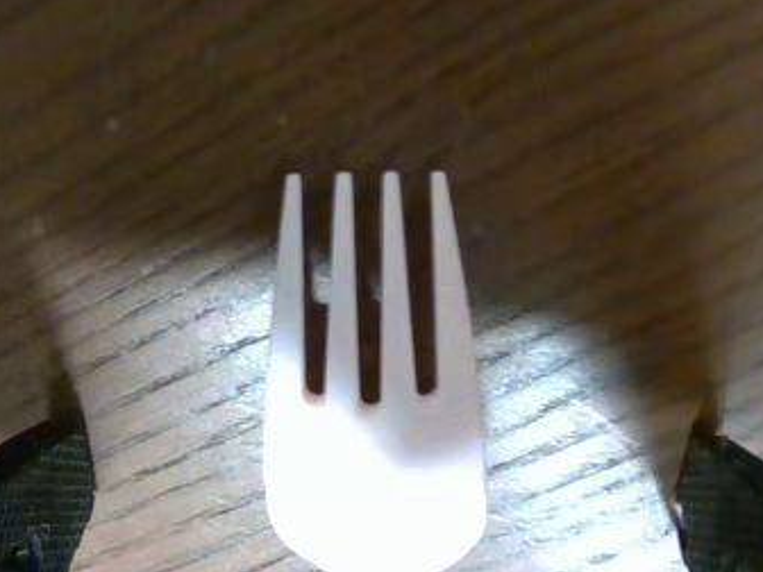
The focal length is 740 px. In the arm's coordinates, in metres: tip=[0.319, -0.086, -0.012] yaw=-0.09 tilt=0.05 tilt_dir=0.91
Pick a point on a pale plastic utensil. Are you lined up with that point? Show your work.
Pale plastic utensil: pixel (373, 466)
Going straight down, the gripper lands at: (377, 487)
Gap right in the picture ≈ -0.001 m
Gap up in the picture ≈ 0.008 m
Picture right, in the arm's axes = (cos(yaw), sin(yaw)) = (cos(-0.09), sin(-0.09)) = (0.996, -0.090)
Picture up, in the arm's axes = (-sin(yaw), cos(yaw)) = (0.090, 0.996)
Move = gap right * picture right + gap up * picture up = -0.001 * (0.996, -0.090) + 0.008 * (0.090, 0.996) = (0.000, 0.008) m
New position = tip + move = (0.319, -0.086) + (0.000, 0.008) = (0.319, -0.078) m
Distance to move = sqrt(0.000^2 + 0.008^2) = 0.008 m
Lined up (within 0.02 m)? 0.008 < 0.02, so yes
